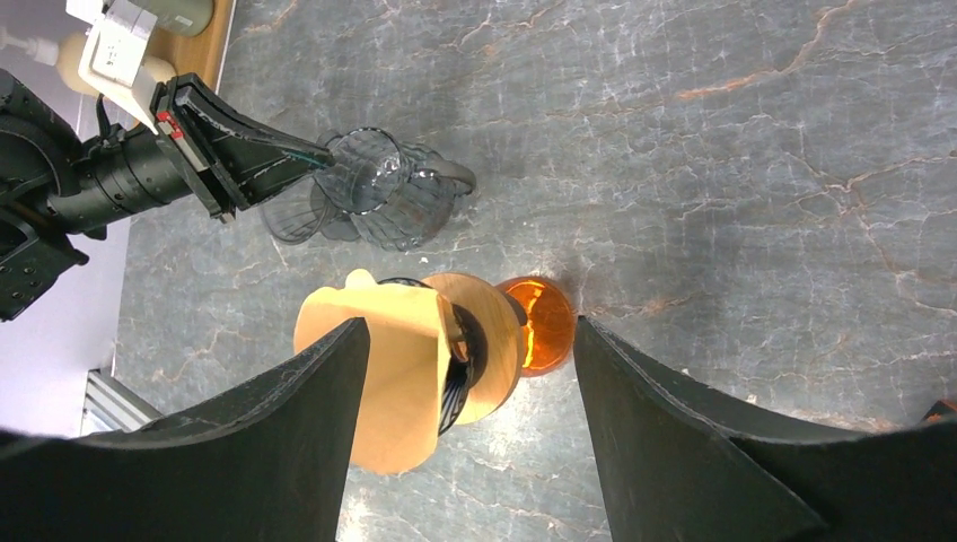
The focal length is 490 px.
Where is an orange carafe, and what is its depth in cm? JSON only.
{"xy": [544, 322], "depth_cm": 43.7}
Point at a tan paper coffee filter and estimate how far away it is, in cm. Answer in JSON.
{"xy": [391, 373], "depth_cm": 31.2}
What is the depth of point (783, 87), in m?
0.350
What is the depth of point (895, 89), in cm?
31.9
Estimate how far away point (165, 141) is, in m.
0.335
